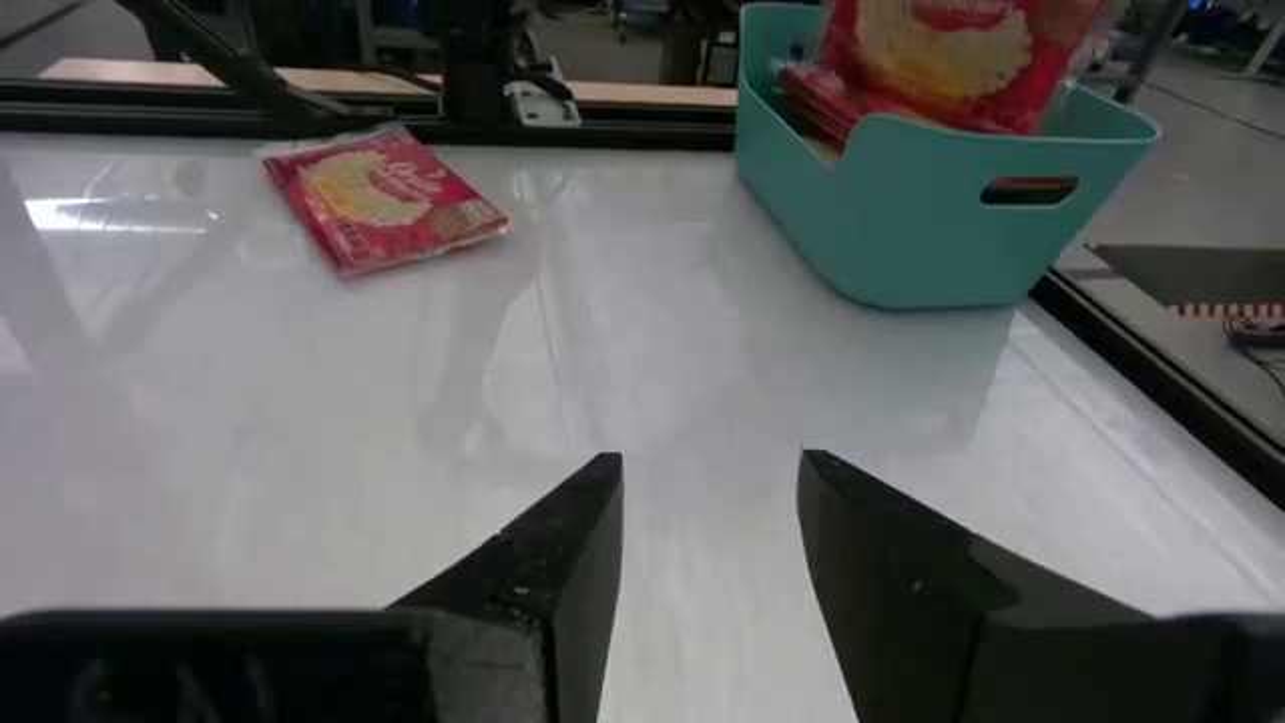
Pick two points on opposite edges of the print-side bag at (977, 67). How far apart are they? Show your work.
Actual size ≈ 15.4 cm
Edges: (832, 67), (1065, 67)
Apparent size = 1065 - 832 = 233 px
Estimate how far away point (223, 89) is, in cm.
50.4
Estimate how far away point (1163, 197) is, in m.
3.00
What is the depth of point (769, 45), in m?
0.50
